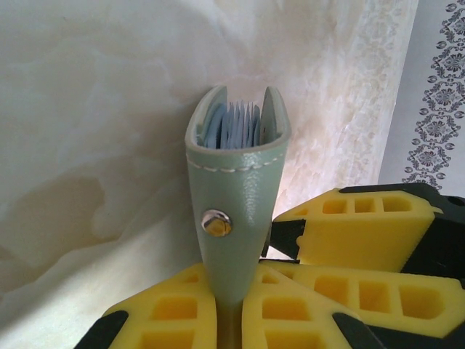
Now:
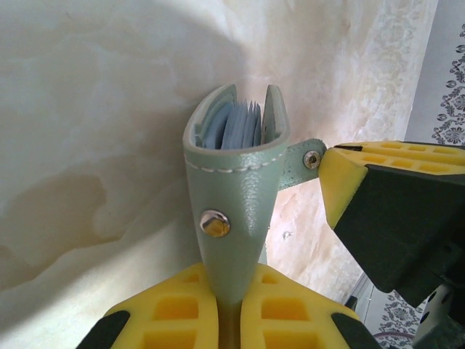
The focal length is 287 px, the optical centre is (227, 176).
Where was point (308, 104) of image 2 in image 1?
[297, 101]
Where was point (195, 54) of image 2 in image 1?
[189, 54]
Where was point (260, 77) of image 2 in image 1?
[251, 76]
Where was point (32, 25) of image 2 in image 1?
[29, 29]
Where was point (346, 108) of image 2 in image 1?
[333, 104]
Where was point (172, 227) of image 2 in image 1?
[168, 225]
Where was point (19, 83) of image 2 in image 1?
[18, 88]
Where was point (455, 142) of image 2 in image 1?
[436, 136]
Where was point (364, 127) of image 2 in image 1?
[350, 122]
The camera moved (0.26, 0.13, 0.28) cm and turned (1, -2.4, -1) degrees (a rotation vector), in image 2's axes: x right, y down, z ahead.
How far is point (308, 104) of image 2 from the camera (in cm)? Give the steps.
Same point in image 1: (297, 101)
Lens distortion: small
Without the rotation = (297, 101) rotated by (-1, 2.4, 1) degrees = (311, 107)
Shift in x = 311 − 308 = 3 px, too small to triangulate
Depth by eye ≈ 18.3 cm
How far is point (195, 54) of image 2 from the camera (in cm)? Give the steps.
Same point in image 1: (189, 54)
Lens distortion: small
Without the rotation = (189, 54) rotated by (-1, 2.4, 1) degrees = (203, 60)
Shift in x = 203 − 195 = 8 px, too small to triangulate
Depth by eye ≈ 10.3 cm
